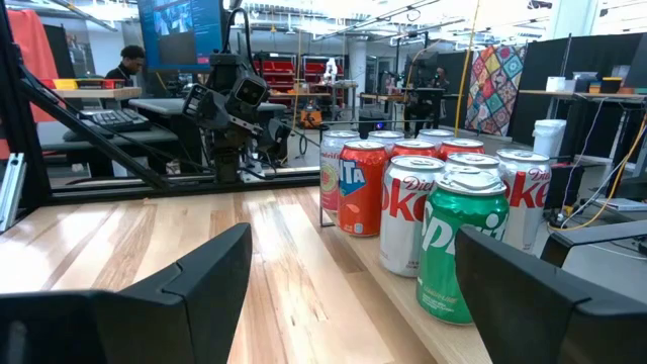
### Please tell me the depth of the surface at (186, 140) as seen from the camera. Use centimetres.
Around 128.7 centimetres

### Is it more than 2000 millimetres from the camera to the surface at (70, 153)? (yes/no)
No

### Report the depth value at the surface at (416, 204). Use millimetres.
Around 330 millimetres

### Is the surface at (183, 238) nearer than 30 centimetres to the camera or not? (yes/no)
No

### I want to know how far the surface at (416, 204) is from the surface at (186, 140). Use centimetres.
Around 117.6 centimetres

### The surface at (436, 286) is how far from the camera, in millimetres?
Around 291 millimetres

